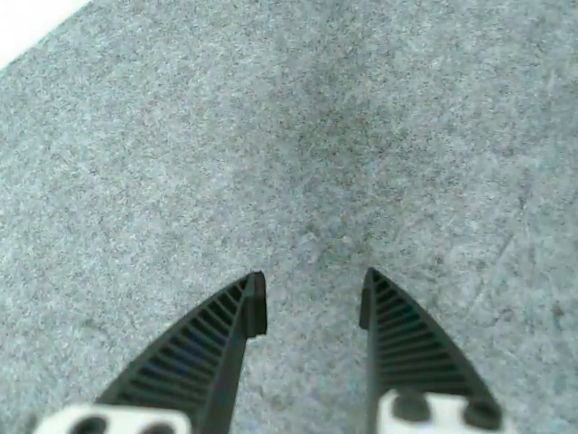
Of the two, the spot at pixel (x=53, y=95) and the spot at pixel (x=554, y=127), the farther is the spot at pixel (x=53, y=95).
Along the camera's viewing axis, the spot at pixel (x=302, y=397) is 240 millimeters out.
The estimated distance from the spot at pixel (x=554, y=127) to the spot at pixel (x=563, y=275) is 85 millimeters.
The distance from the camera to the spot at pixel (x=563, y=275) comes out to 229 millimeters.
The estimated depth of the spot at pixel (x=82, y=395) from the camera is 257 millimeters.
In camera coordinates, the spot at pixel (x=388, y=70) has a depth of 255 millimeters.
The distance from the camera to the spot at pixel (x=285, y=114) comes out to 260 millimeters.
